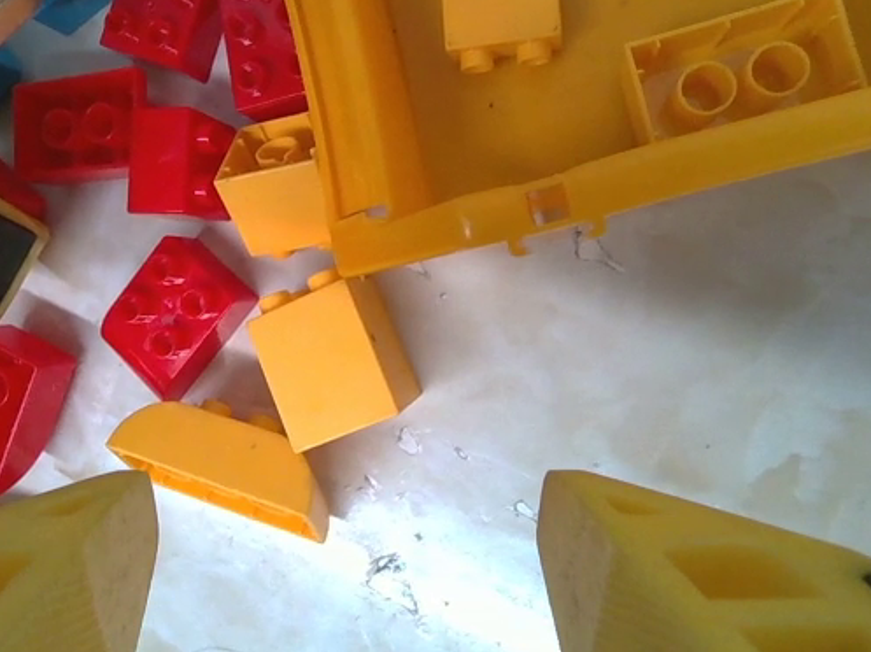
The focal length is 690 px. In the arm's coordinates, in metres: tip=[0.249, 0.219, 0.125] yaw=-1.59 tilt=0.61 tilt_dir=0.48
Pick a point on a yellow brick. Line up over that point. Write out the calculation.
Yellow brick: at (330, 358)
Where the gripper would land: (470, 392)
Error right in the picture ≈ -0.032 m
Error up in the picture ≈ 0.011 m
Picture right, in the arm's axes = (cos(yaw), sin(yaw)) = (cos(-1.59), sin(-1.59)) = (-0.019, -1.000)
Picture up, in the arm's axes = (-sin(yaw), cos(yaw)) = (1.000, -0.019)
Move = error right × picture right + error up × picture up = -0.032 × (-0.019, -1.000) + 0.011 × (1.000, -0.019) = (0.012, 0.032) m
Goal = tip + move = (0.249, 0.219) + (0.012, 0.032) = (0.261, 0.251) m
Length of the move = √(0.012² + 0.032²) = 0.034 m
Already lined up (within 0.02 m)? 0.034 ≥ 0.02, so no
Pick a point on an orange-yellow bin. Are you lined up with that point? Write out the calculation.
Orange-yellow bin: at (344, 79)
Where the gripper would land: (470, 392)
Error right in the picture ≈ -0.025 m
Error up in the picture ≈ 0.084 m
Picture right, in the arm's axes = (cos(yaw), sin(yaw)) = (cos(-1.59), sin(-1.59)) = (-0.019, -1.000)
Picture up, in the arm's axes = (-sin(yaw), cos(yaw)) = (1.000, -0.019)
Move = error right × picture right + error up × picture up = -0.025 × (-0.019, -1.000) + 0.084 × (1.000, -0.019) = (0.084, 0.023) m
Goal = tip + move = (0.249, 0.219) + (0.084, 0.023) = (0.333, 0.242) m
Length of the move = √(0.084² + 0.023²) = 0.087 m
Lined up (within 0.02 m)? 0.087 ≥ 0.02, so no
